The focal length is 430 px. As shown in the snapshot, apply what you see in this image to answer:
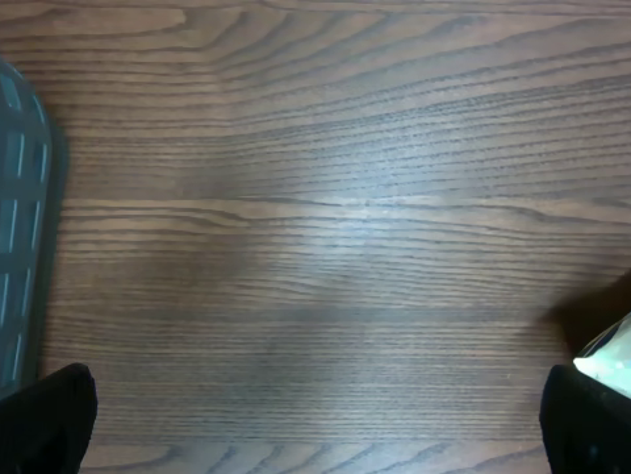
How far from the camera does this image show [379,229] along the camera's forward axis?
28.3 centimetres

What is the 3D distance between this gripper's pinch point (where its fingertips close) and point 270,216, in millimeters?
193

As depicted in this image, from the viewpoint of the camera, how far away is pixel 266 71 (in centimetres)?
27.8

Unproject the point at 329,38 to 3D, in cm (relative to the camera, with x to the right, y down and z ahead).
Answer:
(0.9, -12.9, 27.9)

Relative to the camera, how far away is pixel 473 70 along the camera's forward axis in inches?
11.13

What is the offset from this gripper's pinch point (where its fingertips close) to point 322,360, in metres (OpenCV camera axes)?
(0.007, 0.048, 0.188)

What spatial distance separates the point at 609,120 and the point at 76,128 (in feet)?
1.158

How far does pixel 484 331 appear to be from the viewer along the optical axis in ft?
0.942

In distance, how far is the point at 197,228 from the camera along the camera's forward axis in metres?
0.278

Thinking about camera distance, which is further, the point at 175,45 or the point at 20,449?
the point at 175,45

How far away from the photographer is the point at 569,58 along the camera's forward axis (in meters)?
0.285

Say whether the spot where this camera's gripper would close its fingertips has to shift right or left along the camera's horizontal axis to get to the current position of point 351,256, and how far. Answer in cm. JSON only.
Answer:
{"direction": "right", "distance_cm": 2.6}

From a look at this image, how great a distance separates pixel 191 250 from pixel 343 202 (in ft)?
0.344

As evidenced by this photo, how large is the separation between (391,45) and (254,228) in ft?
0.492

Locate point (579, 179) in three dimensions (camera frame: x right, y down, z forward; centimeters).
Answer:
(17.7, -3.8, 28.7)

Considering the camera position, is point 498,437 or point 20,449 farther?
point 498,437

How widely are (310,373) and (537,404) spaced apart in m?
0.208

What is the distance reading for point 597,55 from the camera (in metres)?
0.285

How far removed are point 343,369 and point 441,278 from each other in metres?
0.089

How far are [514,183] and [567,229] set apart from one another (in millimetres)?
48

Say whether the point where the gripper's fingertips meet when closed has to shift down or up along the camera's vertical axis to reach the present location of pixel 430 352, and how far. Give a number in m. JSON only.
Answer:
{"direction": "down", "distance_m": 0.043}

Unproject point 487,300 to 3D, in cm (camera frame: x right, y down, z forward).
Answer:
(11.5, 4.3, 28.7)

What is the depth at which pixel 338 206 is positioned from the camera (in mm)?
281

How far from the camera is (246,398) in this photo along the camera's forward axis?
28.2 cm
